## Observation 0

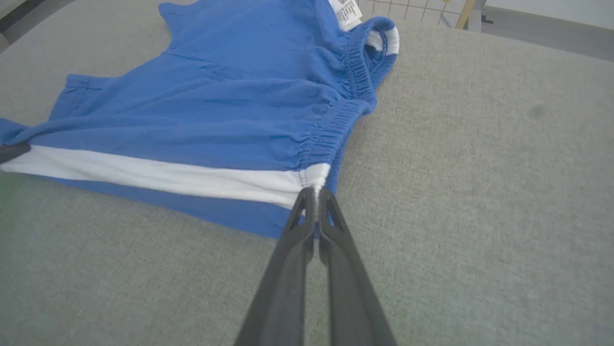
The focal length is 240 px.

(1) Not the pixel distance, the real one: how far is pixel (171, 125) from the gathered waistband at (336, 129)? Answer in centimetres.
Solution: 13.0
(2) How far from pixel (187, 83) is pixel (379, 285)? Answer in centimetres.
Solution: 22.1
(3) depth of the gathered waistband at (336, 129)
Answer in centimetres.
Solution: 14.1
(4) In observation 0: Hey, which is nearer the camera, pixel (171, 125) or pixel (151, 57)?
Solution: pixel (171, 125)
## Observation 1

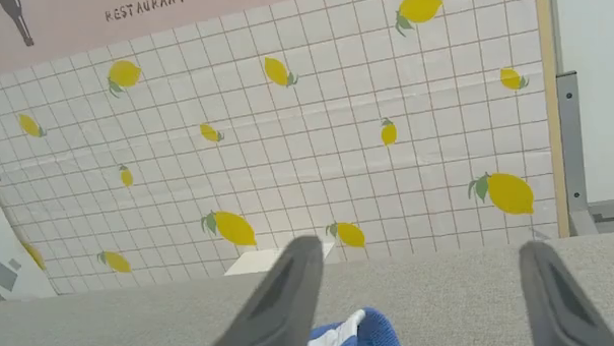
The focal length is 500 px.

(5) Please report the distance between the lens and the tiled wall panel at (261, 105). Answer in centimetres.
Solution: 97.7
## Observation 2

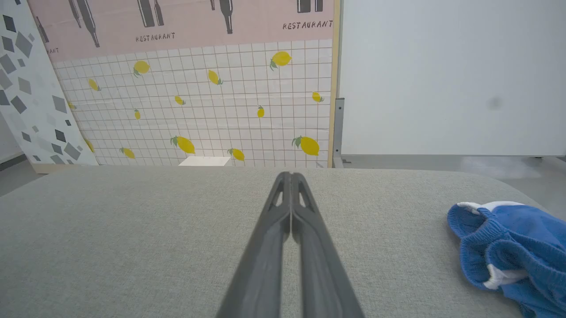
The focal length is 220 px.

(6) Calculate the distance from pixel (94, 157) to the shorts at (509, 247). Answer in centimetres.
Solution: 155.5
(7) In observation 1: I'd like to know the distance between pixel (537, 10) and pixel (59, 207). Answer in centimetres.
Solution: 109.6
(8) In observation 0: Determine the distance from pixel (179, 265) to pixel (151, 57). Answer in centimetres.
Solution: 23.9
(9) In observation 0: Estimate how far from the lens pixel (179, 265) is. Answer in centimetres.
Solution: 15.7
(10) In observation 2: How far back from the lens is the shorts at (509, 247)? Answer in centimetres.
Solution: 18.7
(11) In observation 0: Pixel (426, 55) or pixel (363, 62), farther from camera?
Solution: pixel (426, 55)
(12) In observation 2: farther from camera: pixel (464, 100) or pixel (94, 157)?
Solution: pixel (94, 157)
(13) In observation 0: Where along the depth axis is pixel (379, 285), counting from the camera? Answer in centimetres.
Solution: 13.9
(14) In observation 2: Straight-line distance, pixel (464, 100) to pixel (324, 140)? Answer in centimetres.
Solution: 61.0
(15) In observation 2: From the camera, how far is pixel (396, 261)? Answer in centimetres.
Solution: 23.5
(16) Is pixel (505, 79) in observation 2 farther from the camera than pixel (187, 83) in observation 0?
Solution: Yes
